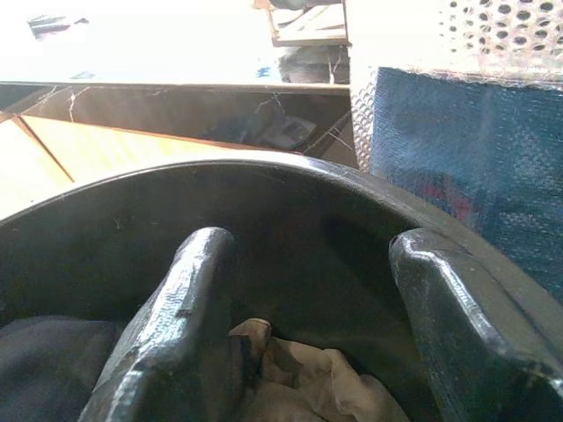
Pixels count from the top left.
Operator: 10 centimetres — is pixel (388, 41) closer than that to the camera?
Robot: No.
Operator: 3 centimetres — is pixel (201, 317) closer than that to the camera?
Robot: No.
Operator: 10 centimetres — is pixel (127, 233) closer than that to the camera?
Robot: No.
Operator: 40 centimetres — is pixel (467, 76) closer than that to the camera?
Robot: Yes.
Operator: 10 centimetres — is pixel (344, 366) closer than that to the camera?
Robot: No.
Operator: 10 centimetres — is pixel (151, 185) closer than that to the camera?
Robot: No.
